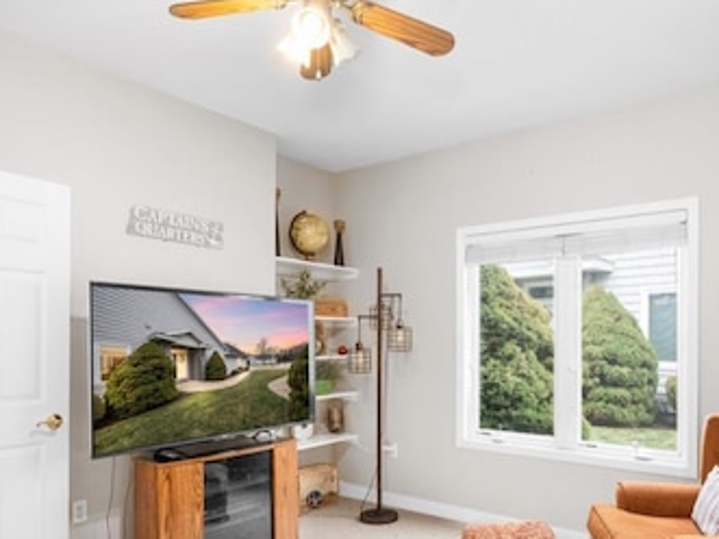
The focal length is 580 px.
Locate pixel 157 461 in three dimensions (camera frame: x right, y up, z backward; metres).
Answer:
(-0.99, -0.96, -2.88)

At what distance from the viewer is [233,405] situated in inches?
126

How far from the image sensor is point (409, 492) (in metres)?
4.13

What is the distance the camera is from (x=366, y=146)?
4.27m

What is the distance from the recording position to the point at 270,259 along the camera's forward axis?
403 centimetres

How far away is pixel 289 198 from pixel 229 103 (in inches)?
42.3

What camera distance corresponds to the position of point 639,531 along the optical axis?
224 centimetres

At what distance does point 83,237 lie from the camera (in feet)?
10.4

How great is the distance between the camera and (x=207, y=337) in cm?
312

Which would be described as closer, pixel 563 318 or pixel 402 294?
pixel 563 318

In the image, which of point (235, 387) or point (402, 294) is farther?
point (402, 294)

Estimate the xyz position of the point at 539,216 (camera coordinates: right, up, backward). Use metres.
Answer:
(1.17, 0.33, -3.70)

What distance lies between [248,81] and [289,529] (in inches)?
99.4

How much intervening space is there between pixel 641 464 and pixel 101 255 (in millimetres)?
3194

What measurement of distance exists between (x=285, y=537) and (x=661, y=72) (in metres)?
3.26

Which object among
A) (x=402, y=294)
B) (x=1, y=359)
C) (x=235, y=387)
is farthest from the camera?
(x=402, y=294)

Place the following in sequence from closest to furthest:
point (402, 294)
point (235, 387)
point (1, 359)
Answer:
point (1, 359) < point (235, 387) < point (402, 294)

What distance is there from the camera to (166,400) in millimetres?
2916

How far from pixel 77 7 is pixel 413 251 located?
245 centimetres

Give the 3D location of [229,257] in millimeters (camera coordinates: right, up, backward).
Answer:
(-802, 53, -3793)

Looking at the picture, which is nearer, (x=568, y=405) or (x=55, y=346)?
(x=55, y=346)

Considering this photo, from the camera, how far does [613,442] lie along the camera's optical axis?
3331 millimetres

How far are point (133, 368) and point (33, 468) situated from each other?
23.4 inches
